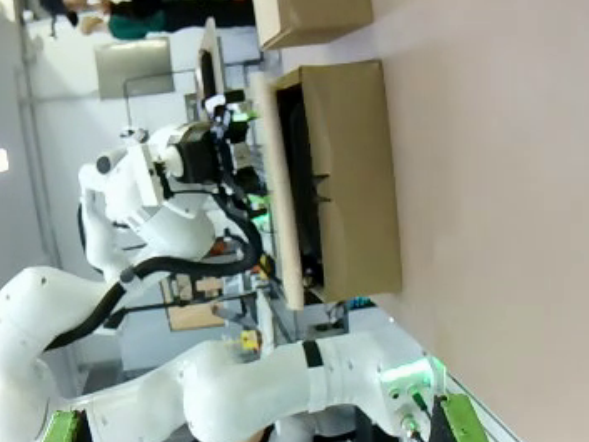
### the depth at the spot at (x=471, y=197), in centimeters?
approx. 45.7 cm

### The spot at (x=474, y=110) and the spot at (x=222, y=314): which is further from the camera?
the spot at (x=222, y=314)

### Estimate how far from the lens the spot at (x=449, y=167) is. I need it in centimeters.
approx. 49.0 cm

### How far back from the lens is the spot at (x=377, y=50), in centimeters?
approx. 60.2 cm

